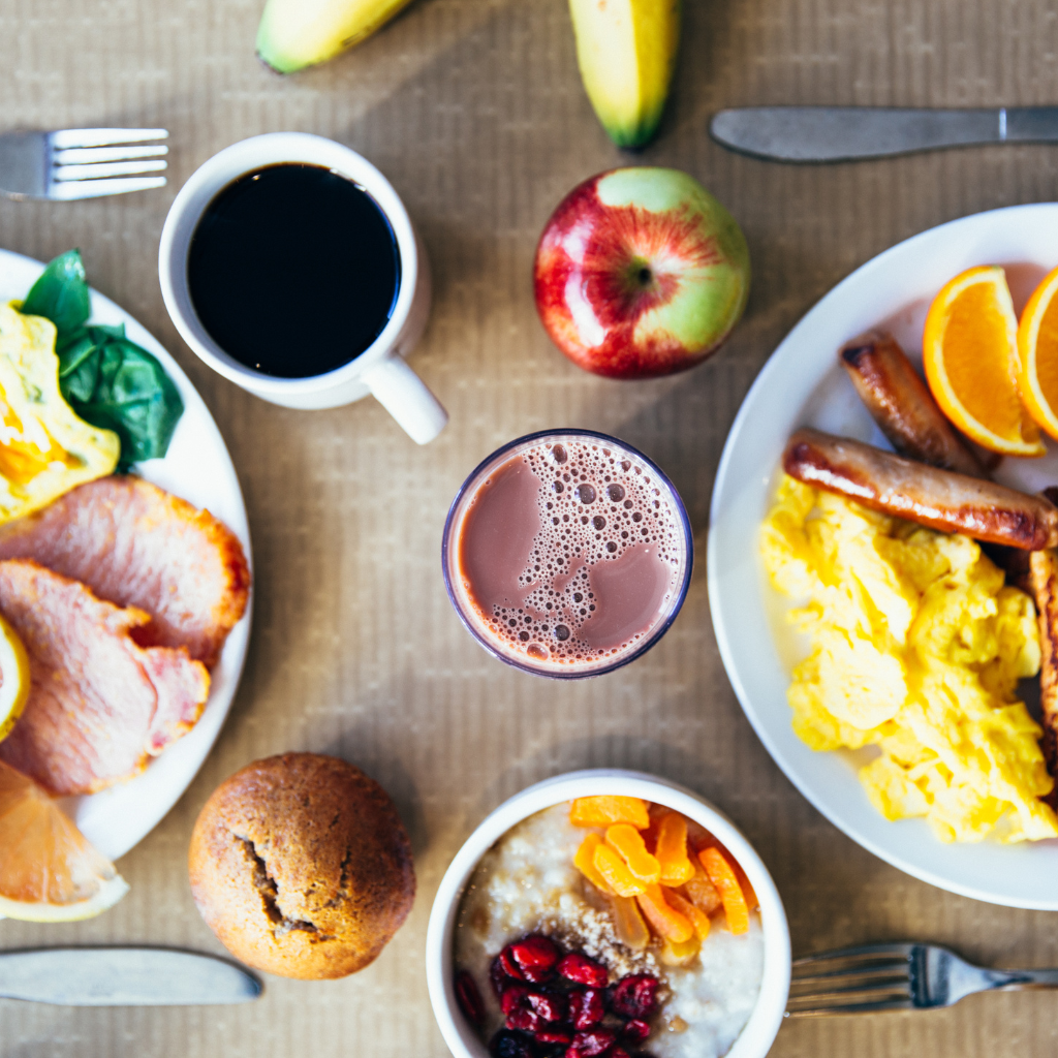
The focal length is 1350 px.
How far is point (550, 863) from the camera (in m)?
0.482
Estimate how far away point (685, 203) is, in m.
0.459
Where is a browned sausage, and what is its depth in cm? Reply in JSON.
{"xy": [904, 404], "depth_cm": 48.0}
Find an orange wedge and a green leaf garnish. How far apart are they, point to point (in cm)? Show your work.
Orange wedge: pixel (979, 363), depth ≈ 48.8 cm
Green leaf garnish: pixel (105, 366), depth ≈ 50.0 cm
Gap across the image ≈ 31.9 cm
Depth gap = 50.0 − 48.8 = 1.2 cm
Distance = √(gap across the image² + depth gap²) = √(31.9² + 1.2²) = 31.9 cm
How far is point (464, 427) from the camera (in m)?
0.519
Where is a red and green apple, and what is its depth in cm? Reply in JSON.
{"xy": [642, 274], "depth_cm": 46.1}
